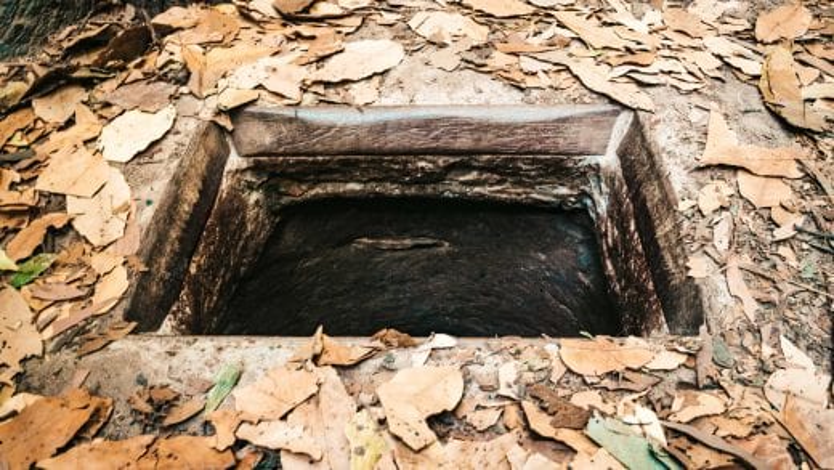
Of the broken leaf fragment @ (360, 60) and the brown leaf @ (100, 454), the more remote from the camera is the broken leaf fragment.
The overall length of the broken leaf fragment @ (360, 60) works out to 78 mm.
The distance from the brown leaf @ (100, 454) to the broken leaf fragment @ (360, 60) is 341 mm.
